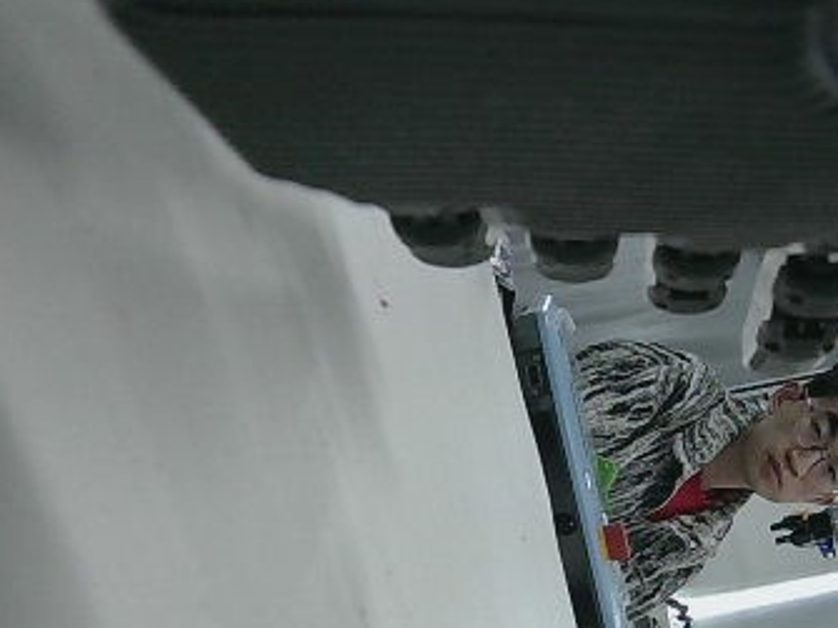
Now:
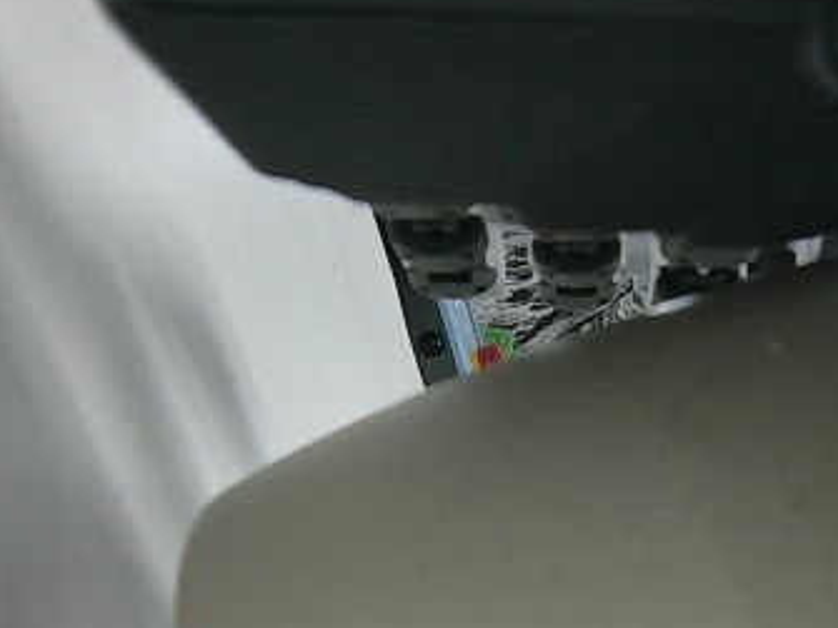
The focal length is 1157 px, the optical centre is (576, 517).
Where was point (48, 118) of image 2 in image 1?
[429, 623]
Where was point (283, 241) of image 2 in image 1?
[503, 554]
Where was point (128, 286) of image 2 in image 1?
out of view
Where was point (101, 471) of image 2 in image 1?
out of view
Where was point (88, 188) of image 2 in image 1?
out of view
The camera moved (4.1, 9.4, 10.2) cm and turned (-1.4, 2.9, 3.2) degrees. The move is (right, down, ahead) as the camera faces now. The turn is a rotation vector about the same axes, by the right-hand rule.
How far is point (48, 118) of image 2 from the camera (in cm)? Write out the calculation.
Same point in image 1: (429, 623)
Lens distortion: small
Without the rotation = (429, 623) rotated by (1.4, -2.9, -3.2) degrees = (375, 605)
Parallax in y = 605 - 118 = 487 px
Pixels from centre = 605 - 517 = 88 px
Depth = (focal length × move down - pixels from centre × move ahead) / parallax = (1157 × 9.4 - 88 × 10.2) / 487 = (10875.8 - 897.6) / 487 = 9978.2 / 487 = 20.5 cm
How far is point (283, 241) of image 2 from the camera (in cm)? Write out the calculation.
Same point in image 1: (503, 554)
Lens distortion: small
Without the rotation = (503, 554) rotated by (1.4, -2.9, -3.2) degrees = (445, 531)
Parallax in y = 531 - 241 = 290 px
Pixels from centre = 531 - 517 = 14 px
Depth = (focal length × move down - pixels from centre × move ahead) / parallax = (1157 × 9.4 - 14 × 10.2) / 290 = (10875.8 - 142.8) / 290 = 10733 / 290 = 37.0 cm
